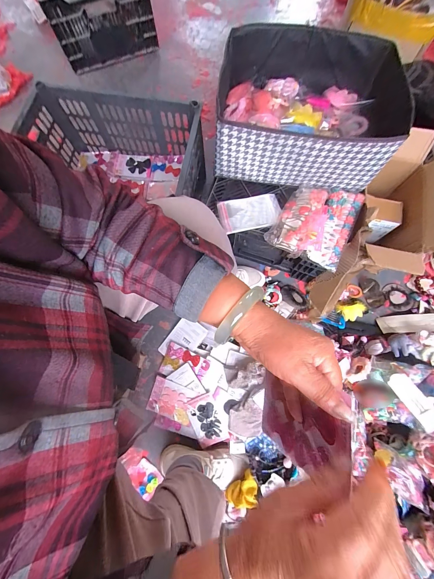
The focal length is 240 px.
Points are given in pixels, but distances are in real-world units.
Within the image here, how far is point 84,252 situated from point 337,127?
28.32 inches

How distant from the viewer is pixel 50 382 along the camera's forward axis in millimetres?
192

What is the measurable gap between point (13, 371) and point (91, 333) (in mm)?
72

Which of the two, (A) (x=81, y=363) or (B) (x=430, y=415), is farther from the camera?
(B) (x=430, y=415)

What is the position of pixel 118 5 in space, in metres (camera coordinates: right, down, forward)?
(-0.408, -1.181, 0.992)

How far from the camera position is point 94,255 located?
0.254 metres

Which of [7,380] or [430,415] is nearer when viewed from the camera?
[7,380]

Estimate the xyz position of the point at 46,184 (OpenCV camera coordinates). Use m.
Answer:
(-0.142, -0.088, 0.199)

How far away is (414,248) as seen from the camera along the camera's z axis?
2.128 feet

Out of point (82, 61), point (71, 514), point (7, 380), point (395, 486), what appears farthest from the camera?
point (82, 61)

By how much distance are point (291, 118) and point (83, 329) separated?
0.686 metres

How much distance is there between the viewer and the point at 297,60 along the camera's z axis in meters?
0.640

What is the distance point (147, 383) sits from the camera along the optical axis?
0.717m

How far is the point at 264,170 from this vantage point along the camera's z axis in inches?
24.04

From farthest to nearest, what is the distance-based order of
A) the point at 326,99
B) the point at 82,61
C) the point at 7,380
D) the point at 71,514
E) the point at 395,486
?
the point at 82,61
the point at 326,99
the point at 395,486
the point at 71,514
the point at 7,380

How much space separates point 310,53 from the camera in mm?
625

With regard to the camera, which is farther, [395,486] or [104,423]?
[395,486]

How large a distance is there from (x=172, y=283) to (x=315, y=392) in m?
0.164

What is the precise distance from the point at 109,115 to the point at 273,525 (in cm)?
98.0

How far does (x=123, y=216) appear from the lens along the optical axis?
0.245 m

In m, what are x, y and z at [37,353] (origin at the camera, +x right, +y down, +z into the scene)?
(-0.133, 0.047, 0.177)

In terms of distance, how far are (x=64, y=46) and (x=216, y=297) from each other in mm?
1424

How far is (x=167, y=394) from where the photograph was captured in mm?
694
